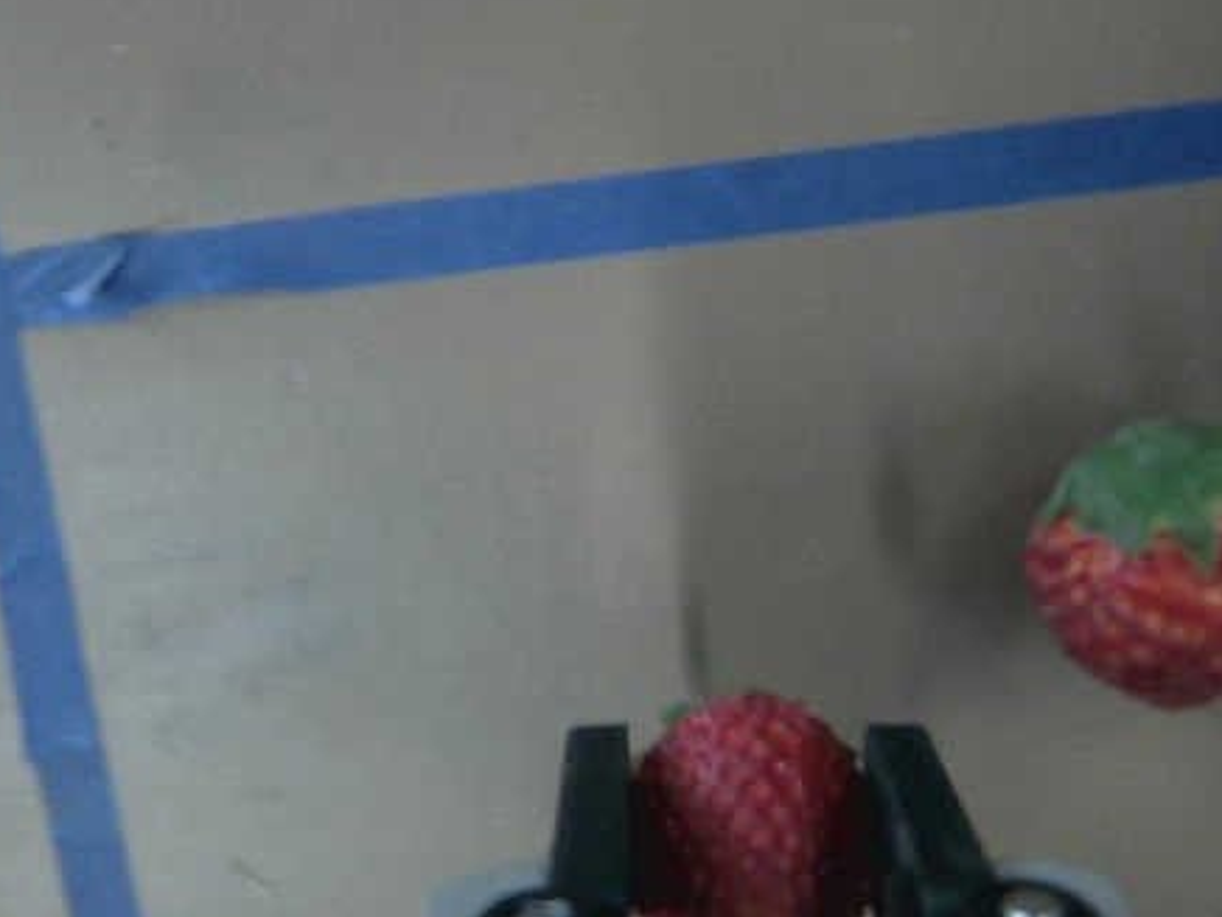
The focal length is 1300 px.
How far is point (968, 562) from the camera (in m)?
0.173
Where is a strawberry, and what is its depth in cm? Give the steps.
Position in the image: (1164, 553)
Edges: (1125, 429), (1214, 698)
Size in the image = √((1214 - 1125)² + (698 - 429)²) = 283 px
Physical size ≈ 3.2 cm
Depth = focal length × physical size / size in the image = 1300 × 3.2 / 283 = 14.7 cm
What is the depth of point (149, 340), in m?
0.168
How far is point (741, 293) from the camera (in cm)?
16.7
